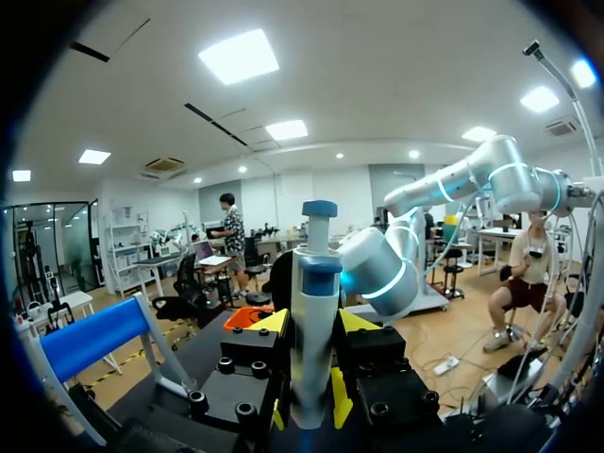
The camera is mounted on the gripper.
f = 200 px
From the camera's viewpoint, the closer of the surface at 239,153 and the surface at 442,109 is the surface at 442,109.
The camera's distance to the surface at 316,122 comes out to 2.8 m.
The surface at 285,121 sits 2.6 m from the camera.
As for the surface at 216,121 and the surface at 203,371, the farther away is the surface at 216,121.
